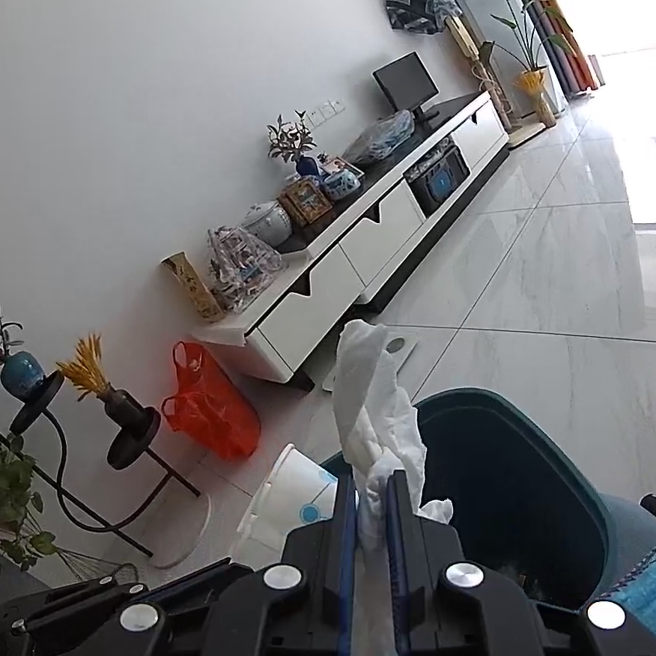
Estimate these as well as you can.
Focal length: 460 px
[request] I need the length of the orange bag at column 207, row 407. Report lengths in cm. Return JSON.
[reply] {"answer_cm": 38.0}
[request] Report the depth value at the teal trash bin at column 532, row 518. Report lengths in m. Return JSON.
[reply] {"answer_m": 0.293}
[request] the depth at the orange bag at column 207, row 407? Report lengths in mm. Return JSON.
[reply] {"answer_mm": 1425}
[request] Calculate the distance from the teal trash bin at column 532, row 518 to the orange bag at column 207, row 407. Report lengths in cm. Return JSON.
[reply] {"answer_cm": 129.6}
